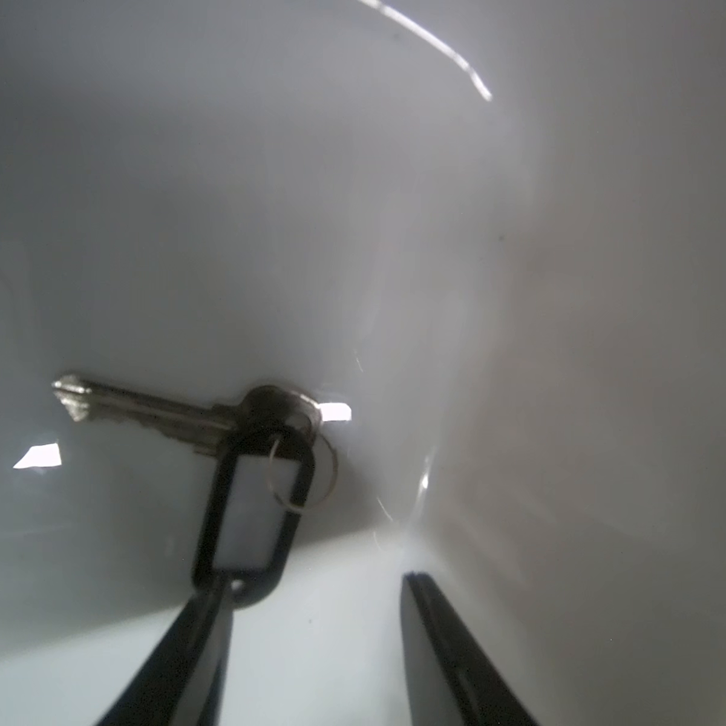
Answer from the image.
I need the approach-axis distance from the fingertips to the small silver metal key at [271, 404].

0.013 m

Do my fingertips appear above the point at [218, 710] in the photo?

yes

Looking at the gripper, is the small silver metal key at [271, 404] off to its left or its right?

left

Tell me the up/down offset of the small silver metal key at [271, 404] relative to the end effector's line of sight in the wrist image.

0.040 m up

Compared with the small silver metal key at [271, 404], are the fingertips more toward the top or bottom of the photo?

bottom

